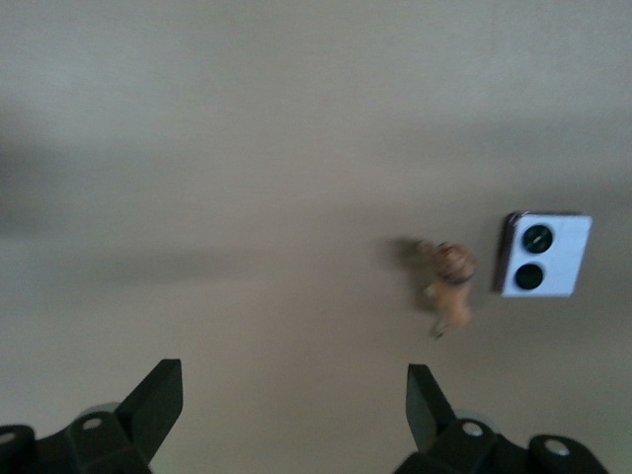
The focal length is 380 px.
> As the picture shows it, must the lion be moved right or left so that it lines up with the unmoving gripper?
left
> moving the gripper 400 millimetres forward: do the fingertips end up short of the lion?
no
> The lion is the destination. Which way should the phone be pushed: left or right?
left
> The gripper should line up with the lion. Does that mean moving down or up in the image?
up
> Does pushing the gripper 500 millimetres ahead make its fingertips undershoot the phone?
no
